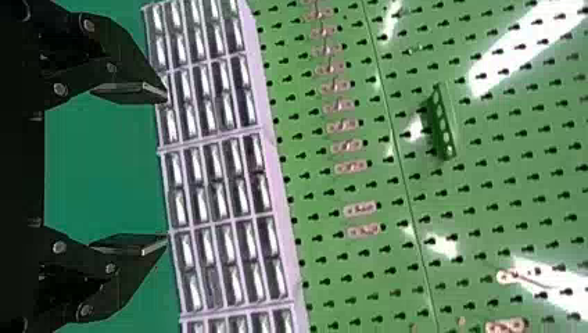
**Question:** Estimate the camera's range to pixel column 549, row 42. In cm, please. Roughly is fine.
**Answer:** I'd estimate 68 cm.

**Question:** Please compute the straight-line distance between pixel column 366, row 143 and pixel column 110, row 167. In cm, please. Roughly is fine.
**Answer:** Looks like 53 cm.

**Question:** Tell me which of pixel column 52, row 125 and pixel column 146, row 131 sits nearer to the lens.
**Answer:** Closer: pixel column 52, row 125

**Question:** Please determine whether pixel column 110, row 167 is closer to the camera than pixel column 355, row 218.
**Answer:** Yes

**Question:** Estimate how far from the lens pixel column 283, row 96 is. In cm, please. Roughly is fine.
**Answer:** Approximately 75 cm.

